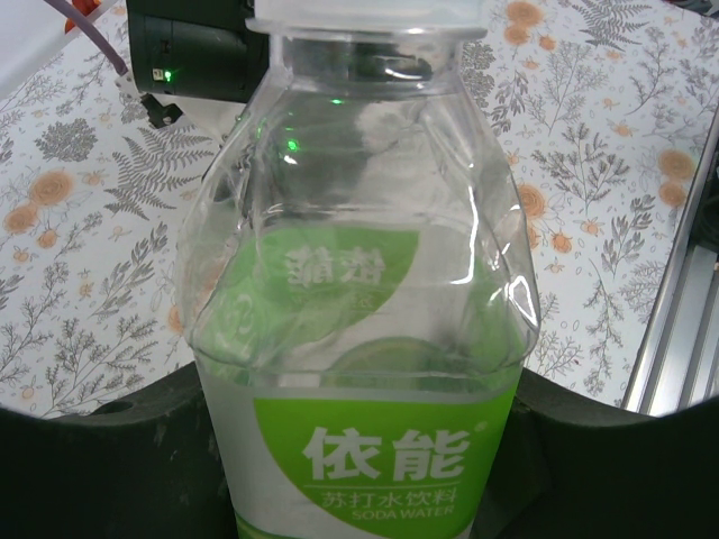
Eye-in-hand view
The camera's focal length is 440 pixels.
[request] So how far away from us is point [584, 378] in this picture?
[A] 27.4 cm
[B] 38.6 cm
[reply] B
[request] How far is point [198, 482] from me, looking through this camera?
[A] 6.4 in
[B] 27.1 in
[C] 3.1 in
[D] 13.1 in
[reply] C
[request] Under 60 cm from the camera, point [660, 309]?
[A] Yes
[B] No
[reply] A
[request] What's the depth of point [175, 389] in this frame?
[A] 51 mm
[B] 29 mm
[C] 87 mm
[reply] C
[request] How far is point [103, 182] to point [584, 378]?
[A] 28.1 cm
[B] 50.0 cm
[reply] B
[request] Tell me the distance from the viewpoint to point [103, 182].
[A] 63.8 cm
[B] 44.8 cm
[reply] B
